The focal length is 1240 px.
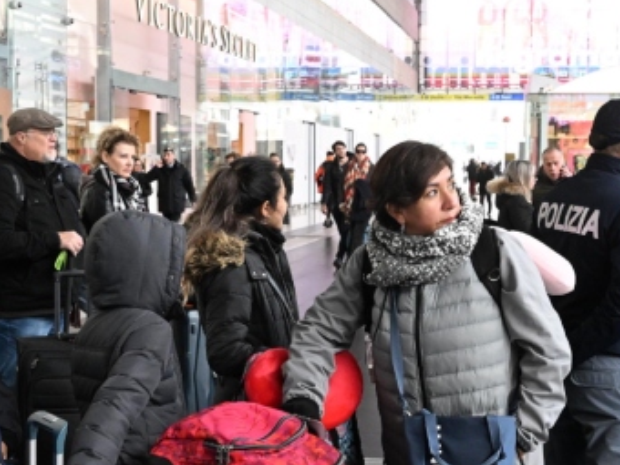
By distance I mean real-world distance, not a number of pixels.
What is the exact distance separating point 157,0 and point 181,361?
1800 cm

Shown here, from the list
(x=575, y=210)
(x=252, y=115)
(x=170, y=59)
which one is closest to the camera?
(x=575, y=210)

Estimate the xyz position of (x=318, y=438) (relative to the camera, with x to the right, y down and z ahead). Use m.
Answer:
(0.02, 0.45, 2.72)

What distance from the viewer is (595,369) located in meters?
3.50

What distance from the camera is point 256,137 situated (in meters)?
28.4

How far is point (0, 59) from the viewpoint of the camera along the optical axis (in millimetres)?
15245

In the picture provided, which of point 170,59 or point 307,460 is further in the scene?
point 170,59

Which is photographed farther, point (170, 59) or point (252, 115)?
point (252, 115)

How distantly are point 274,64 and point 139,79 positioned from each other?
35.1ft

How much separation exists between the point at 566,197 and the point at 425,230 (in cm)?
104

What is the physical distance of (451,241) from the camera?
2.75 m

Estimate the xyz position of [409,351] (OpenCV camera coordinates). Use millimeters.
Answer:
(226, 269, 2803)

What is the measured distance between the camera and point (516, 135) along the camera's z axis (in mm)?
28592

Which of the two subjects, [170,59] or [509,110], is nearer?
[170,59]

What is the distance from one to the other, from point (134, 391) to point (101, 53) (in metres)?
16.1

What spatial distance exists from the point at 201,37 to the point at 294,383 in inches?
852

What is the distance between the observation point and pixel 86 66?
1778cm

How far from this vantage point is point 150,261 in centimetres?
312

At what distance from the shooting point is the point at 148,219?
3247 mm

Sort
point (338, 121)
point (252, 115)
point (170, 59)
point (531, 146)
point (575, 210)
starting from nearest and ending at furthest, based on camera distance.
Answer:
point (575, 210) < point (531, 146) < point (170, 59) < point (252, 115) < point (338, 121)

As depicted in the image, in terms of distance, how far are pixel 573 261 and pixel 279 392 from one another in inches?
44.4

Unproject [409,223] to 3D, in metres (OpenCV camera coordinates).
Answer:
(0.23, -0.02, 2.85)

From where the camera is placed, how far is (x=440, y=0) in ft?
199
